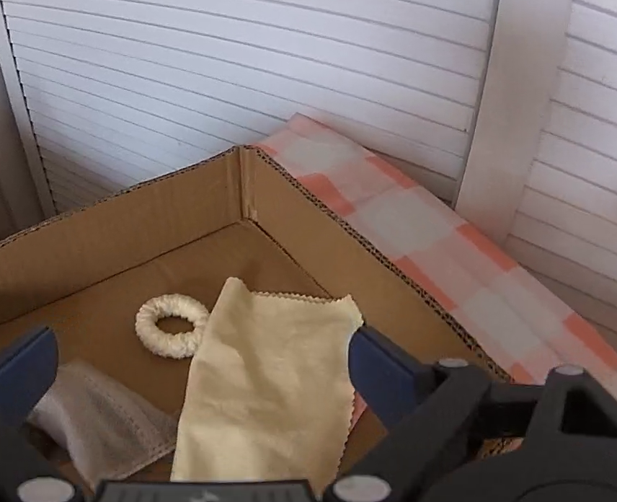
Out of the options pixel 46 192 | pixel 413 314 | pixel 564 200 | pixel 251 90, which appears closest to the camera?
pixel 413 314

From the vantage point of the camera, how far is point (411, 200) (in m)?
0.426

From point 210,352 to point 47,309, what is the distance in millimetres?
118

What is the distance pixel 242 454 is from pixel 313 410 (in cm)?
4.5

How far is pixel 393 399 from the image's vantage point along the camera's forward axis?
122 millimetres

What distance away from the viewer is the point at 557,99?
0.338 metres

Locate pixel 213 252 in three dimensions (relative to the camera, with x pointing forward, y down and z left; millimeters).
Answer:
(359, 1, 64)

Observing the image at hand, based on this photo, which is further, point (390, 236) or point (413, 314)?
point (390, 236)

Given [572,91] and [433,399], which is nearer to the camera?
[433,399]

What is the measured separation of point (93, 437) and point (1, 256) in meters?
0.126

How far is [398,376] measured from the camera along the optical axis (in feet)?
0.397

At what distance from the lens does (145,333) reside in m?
0.292

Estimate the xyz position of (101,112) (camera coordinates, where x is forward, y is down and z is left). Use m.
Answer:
(0.685, -0.191, 0.282)

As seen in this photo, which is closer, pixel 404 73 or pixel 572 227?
pixel 572 227

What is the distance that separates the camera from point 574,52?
31.0 cm

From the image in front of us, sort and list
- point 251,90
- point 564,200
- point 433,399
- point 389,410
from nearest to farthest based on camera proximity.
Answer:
point 433,399 < point 389,410 < point 564,200 < point 251,90

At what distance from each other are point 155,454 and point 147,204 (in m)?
0.155

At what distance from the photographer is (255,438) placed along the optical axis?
0.803 ft

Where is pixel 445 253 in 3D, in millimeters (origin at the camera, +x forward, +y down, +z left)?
(384, 3, -100)

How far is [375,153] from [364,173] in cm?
5.8

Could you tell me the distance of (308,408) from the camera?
27.0cm

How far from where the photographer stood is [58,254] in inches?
11.80

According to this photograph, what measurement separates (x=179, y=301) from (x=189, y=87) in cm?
34.0
